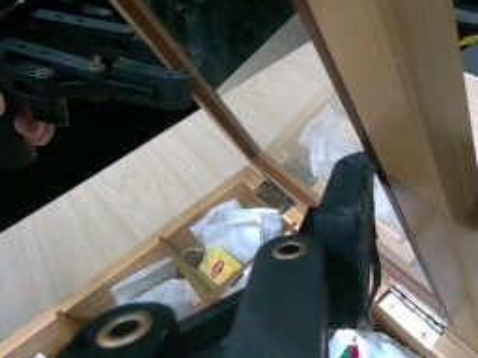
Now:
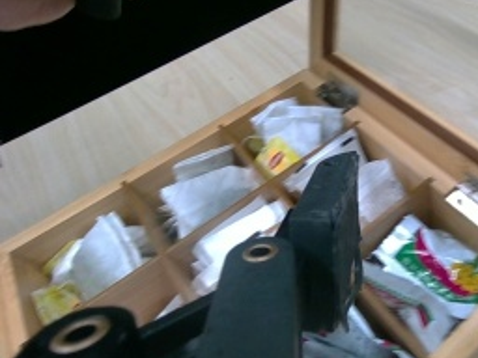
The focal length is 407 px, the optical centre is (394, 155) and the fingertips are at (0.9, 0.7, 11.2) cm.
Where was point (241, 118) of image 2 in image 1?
[182, 227]
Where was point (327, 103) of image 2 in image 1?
[266, 203]
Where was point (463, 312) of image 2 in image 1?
out of view
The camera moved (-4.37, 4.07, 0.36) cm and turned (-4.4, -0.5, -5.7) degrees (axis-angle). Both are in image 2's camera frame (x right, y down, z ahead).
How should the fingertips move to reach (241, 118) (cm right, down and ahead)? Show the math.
Match in image 1: (182, 227)
Lens distortion: small
Without the rotation = (182, 227) rotated by (4.4, 0.5, 5.7) degrees = (184, 174)
Parallax in x = 184 - 241 = -57 px
Pixels from centre = 184 - 394 = -210 px
Depth = (focal length · move right - pixels from centre · move ahead) / parallax = (407 · (-4.37) - (-210) · 0.36) / (-57) = (-1778.59 - (-75.6)) / (-57) = -1702.99 / (-57) = 29.9 cm
Right of the camera = (x - centre x) · depth / focal length = (241 - 394) · 29.9 / 407 = -11.2 cm
Down from the camera = (y - centre y) · depth / focal length = (118 - 155) · 29.9 / 407 = -2.7 cm
Offset = (right, down, depth) - fingertips = (-11.2, -2.7, 29.9) - (0.9, 0.7, 11.2) = (-12.1, -3.4, 18.7) cm
Is that point where the fingertips would close? no
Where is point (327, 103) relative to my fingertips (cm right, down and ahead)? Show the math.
Match in image 1: (266, 203)
Lens distortion: small
Without the rotation = (266, 203) rotated by (4.4, 0.5, 5.7) degrees = (268, 159)
Parallax in x = 268 - 327 = -59 px
Pixels from centre = 268 - 394 = -126 px
Depth = (focal length · move right - pixels from centre · move ahead) / parallax = (407 · (-4.37) - (-126) · 0.36) / (-59) = (-1778.59 - (-45.36)) / (-59) = -1733.23 / (-59) = 29.4 cm
Right of the camera = (x - centre x) · depth / focal length = (327 - 394) · 29.4 / 407 = -4.8 cm
Down from the camera = (y - centre y) · depth / focal length = (103 - 155) · 29.4 / 407 = -3.8 cm
Offset = (right, down, depth) - fingertips = (-4.8, -3.8, 29.4) - (0.9, 0.7, 11.2) = (-5.7, -4.5, 18.2) cm
Is that point where the fingertips would close? no
